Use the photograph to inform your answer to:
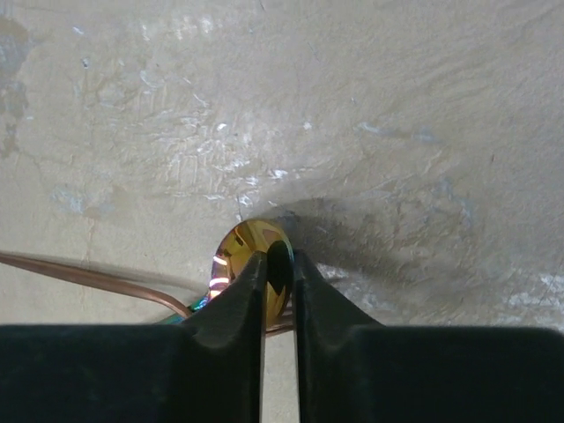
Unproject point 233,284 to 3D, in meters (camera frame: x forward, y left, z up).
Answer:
(0.106, 0.014, -0.020)

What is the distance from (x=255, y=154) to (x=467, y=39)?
0.081 metres

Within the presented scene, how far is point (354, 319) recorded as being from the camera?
0.081 m

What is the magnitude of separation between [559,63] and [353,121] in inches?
2.38

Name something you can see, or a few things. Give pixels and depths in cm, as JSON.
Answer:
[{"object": "gold spoon", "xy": [242, 242], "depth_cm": 15.0}]

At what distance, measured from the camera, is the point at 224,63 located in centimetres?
14.5

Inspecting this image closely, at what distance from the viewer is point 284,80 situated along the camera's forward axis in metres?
0.138

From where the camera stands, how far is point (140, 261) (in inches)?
7.54

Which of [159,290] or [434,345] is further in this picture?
[159,290]

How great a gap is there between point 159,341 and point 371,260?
4.78 inches

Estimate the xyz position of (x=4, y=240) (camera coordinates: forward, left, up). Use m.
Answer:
(0.229, 0.168, -0.017)

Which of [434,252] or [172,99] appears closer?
[434,252]

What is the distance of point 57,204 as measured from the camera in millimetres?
202

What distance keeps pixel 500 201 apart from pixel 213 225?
4.37 inches

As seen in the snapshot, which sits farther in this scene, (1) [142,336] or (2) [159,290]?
(2) [159,290]

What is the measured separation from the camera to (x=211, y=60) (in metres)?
0.146

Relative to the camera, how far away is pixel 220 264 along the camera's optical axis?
0.500ft

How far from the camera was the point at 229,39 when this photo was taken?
0.141 meters
